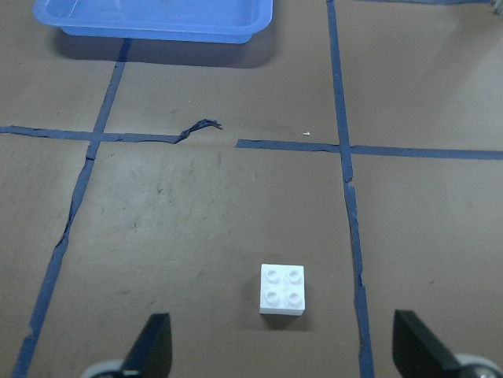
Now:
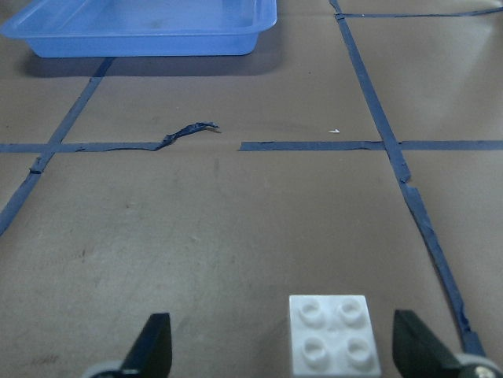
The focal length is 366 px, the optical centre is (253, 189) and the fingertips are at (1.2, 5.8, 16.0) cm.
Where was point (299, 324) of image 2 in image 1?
[265, 281]
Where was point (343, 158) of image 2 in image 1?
[309, 158]
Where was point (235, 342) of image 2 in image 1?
[230, 285]
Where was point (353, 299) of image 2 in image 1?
[296, 268]
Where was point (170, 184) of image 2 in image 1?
[187, 174]
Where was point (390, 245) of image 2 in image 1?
[328, 228]
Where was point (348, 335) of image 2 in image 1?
[291, 289]
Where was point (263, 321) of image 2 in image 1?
[246, 274]
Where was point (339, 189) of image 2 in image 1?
[302, 185]
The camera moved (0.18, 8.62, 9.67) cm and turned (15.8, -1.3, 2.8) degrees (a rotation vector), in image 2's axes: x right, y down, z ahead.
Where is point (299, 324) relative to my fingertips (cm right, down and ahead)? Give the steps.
Same point in image 1: (265, 281)
Lens distortion: small
With the camera's turn undone = (265, 281) rotated by (-15.8, 1.3, -2.8) degrees = (283, 399)
Shift in y = 399 - 324 = 75 px
Pixels from centre = 399 - 189 = 210 px
Depth = (focal length × move down - pixels from centre × move ahead) / shift = (366 × 8.62 - 210 × 9.67) / 75 = (3154.92 - 2030.7) / 75 = 1124.22 / 75 = 15.0 cm
Right of the camera = (x - centre x) × depth / focal length = (299 - 253) × 15.0 / 366 = 1.9 cm
Down from the camera = (y - centre y) × depth / focal length = (324 - 189) × 15.0 / 366 = 5.5 cm
Offset = (right, down, depth) - fingertips = (1.9, 5.5, 15.0) - (1.2, 5.8, 16.0) = (0.7, -0.3, -1.0) cm
Would closing now pinch that exact spot? yes
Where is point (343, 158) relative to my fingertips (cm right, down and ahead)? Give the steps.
Same point in image 1: (309, 158)
Lens distortion: small
With the camera's turn undone = (309, 158) rotated by (-15.8, 1.3, -2.8) degrees = (319, 257)
Shift in y = 257 - 158 = 99 px
Pixels from centre = 257 - 189 = 68 px
Depth = (focal length × move down - pixels from centre × move ahead) / shift = (366 × 8.62 - 68 × 9.67) / 99 = (3154.92 - 657.56) / 99 = 2497.36 / 99 = 25.2 cm
Right of the camera = (x - centre x) × depth / focal length = (343 - 253) × 25.2 / 366 = 6.2 cm
Down from the camera = (y - centre y) × depth / focal length = (158 - 189) × 25.2 / 366 = -2.1 cm
Offset = (right, down, depth) - fingertips = (6.2, -2.1, 25.2) - (1.2, 5.8, 16.0) = (5.0, -7.9, 9.2) cm
Would closing now pinch that exact spot? no
